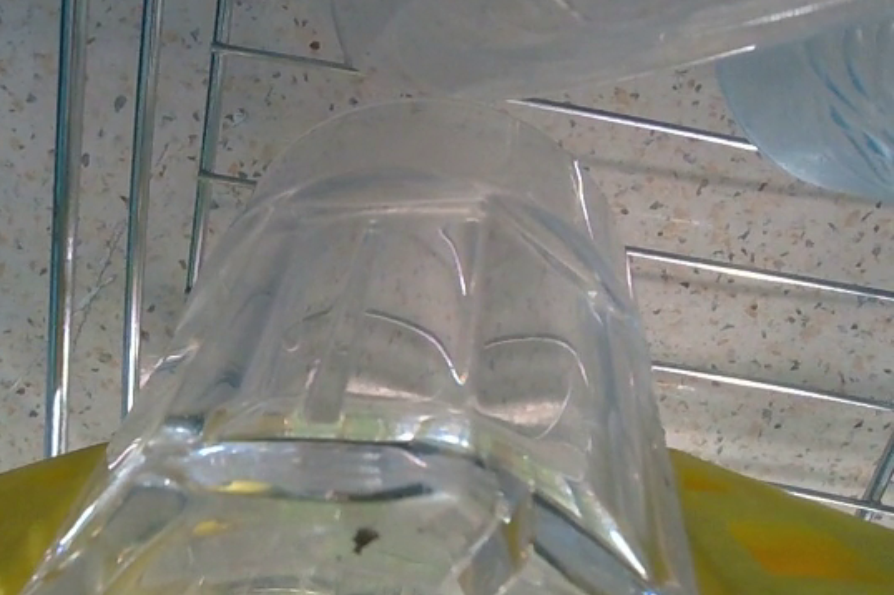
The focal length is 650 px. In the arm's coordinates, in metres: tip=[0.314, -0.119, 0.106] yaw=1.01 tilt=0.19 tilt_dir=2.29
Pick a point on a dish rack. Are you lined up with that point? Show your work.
Dish rack: pixel (658, 263)
Going straight down, the gripper lands at: (354, 265)
Offset right in the picture ≈ 0.089 m
Offset up in the picture ≈ 0.000 m
Picture right, in the arm's axes = (cos(yaw), sin(yaw)) = (cos(1.01), sin(1.01)) = (0.532, 0.847)
Picture up, in the arm's axes = (-sin(yaw), cos(yaw)) = (-0.847, 0.532)
Move = offset right * picture right + offset up * picture up = 0.089 * (0.532, 0.847) + 0.000 * (-0.847, 0.532) = (0.047, 0.075) m
Goal = tip + move = (0.314, -0.119) + (0.047, 0.075) = (0.361, -0.044) m
Length of the move = sqrt(0.047^2 + 0.075^2) = 0.089 m
Lined up (within 0.02 m)? 0.089 >= 0.02, so no
